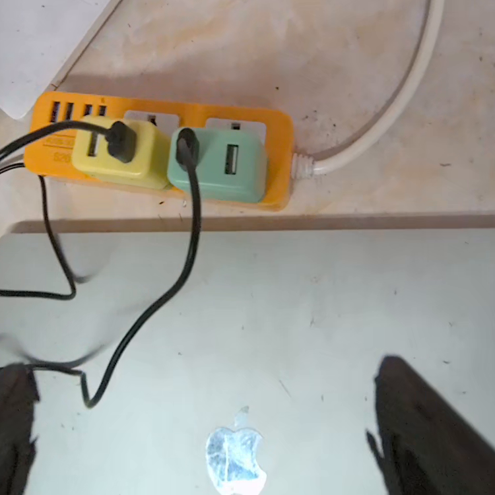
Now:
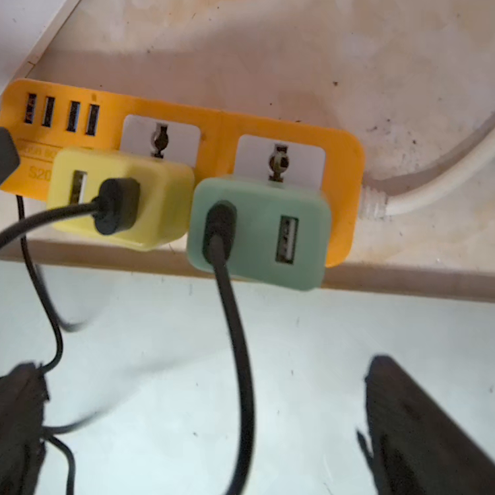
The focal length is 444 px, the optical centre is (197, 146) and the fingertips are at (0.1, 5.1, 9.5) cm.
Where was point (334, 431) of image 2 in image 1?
[286, 338]
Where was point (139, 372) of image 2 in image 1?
[135, 308]
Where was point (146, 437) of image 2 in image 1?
[141, 361]
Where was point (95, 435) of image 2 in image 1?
[100, 364]
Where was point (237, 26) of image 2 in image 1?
[206, 52]
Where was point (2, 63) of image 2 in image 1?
[32, 85]
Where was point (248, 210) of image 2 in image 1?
[205, 139]
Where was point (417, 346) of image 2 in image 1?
[343, 265]
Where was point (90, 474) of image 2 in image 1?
[95, 397]
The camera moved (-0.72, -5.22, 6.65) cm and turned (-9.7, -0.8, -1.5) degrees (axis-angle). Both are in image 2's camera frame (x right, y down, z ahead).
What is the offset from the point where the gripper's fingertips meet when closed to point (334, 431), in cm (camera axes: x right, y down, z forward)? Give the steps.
Match in image 1: (286, 338)
Lens distortion: small
Without the rotation = (286, 338) rotated by (9.7, 0.8, 1.5) degrees = (283, 257)
Parallax in y = 257 - 431 = -174 px
Pixels from centre = 257 - 146 = 111 px
Depth = (focal length * move down - pixels from centre * move ahead) / parallax = (444 * (-5.22) - 111 * 6.65) / (-174) = (-2317.68 - 738.15) / (-174) = -3055.83 / (-174) = 17.6 cm
Right of the camera ≈ 5.4 cm
Down from the camera ≈ 10.5 cm
From the fingertips = (right, down, depth) - fingertips = (5.4, 10.5, 17.6) - (0.1, 5.1, 9.5) = (5.3, 5.4, 8.1) cm
Between the fingers? no
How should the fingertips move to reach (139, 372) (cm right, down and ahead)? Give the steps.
Match in image 1: (135, 308)
Lens distortion: small
Without the rotation = (135, 308) rotated by (9.7, 0.8, 1.5) degrees = (141, 225)
Parallax in y = 225 - 372 = -147 px
Pixels from centre = 225 - 146 = 79 px
Depth = (focal length * move down - pixels from centre * move ahead) / parallax = (444 * (-5.22) - 79 * 6.65) / (-147) = (-2317.68 - 525.35) / (-147) = -2843.03 / (-147) = 19.3 cm
Right of the camera ≈ -2.5 cm
Down from the camera ≈ 9.2 cm
From the fingertips = (right, down, depth) - fingertips = (-2.5, 9.2, 19.3) - (0.1, 5.1, 9.5) = (-2.6, 4.1, 9.8) cm
Between the fingers? no
